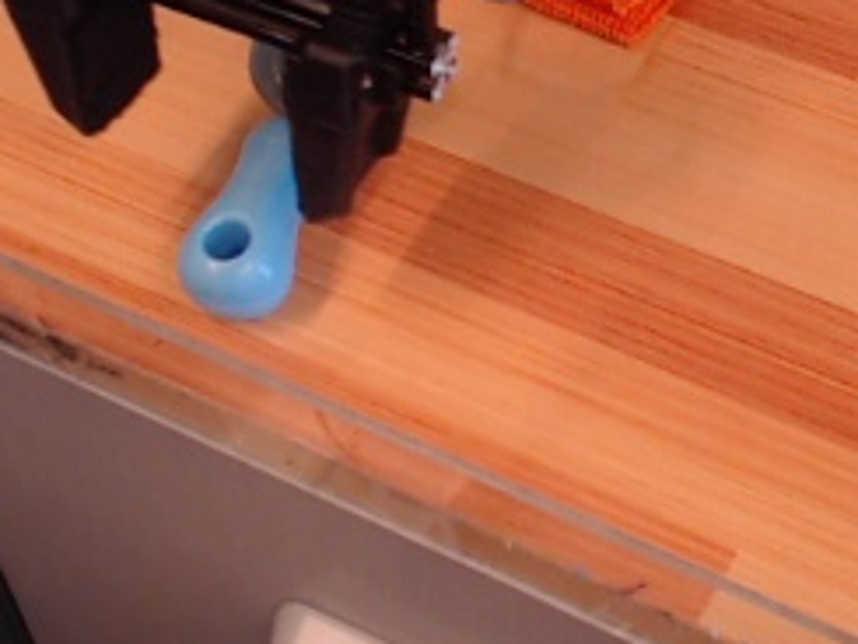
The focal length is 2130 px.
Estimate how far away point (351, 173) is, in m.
0.41
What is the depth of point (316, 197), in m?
0.42
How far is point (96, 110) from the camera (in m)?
0.44
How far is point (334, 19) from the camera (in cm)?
39.0
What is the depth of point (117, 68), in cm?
43.8
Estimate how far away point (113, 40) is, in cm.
43.3
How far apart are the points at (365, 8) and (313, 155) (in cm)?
3.5
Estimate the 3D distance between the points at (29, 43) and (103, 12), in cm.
1.6
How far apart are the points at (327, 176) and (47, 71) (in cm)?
6.4
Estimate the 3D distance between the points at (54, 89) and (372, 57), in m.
0.08
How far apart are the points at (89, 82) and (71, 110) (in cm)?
0.7
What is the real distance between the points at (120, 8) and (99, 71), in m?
0.01
